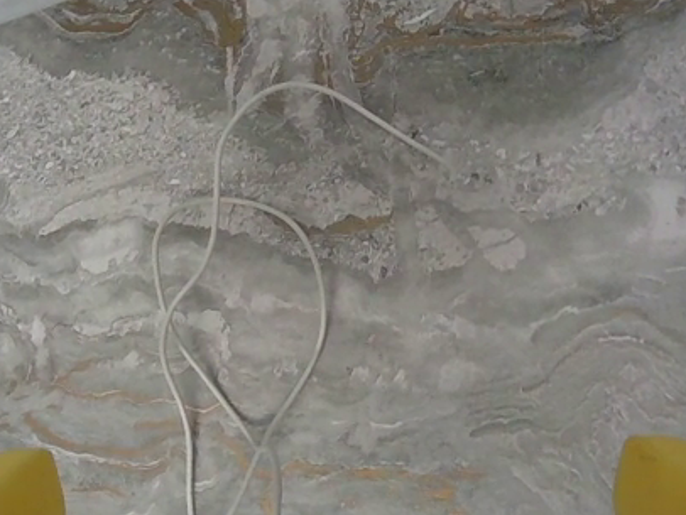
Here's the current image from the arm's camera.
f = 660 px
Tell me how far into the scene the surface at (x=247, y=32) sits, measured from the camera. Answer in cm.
It's 21 cm away.

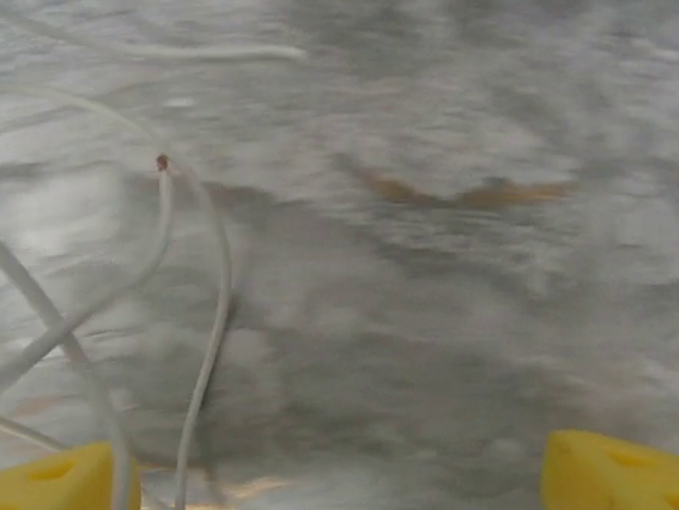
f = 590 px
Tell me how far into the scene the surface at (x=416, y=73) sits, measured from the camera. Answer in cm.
It's 10 cm away.

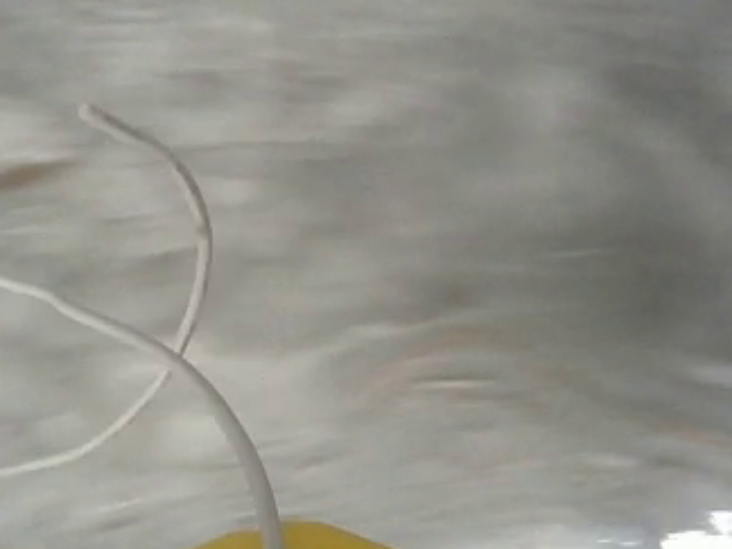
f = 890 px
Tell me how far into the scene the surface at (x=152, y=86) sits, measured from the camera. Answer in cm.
It's 13 cm away.

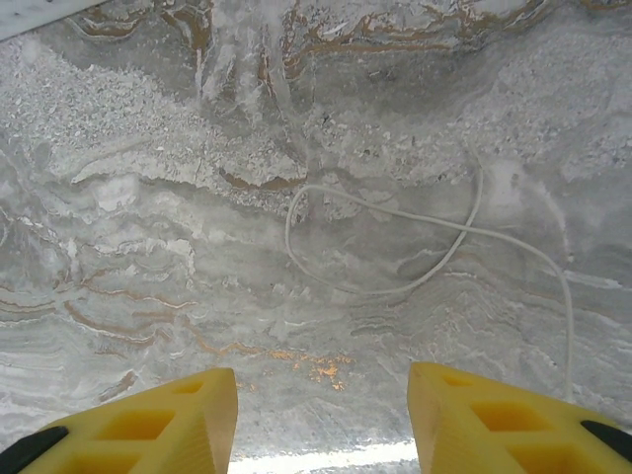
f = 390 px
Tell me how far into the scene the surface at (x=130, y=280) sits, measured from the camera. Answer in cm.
It's 18 cm away.

